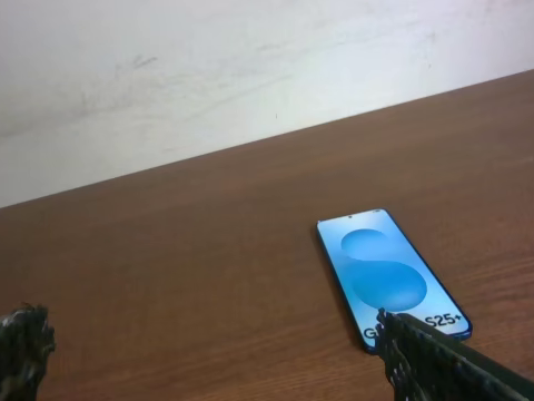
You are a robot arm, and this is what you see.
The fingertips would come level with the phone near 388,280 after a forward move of 6.8 in.
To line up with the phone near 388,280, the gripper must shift right.
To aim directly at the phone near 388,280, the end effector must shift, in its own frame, down.
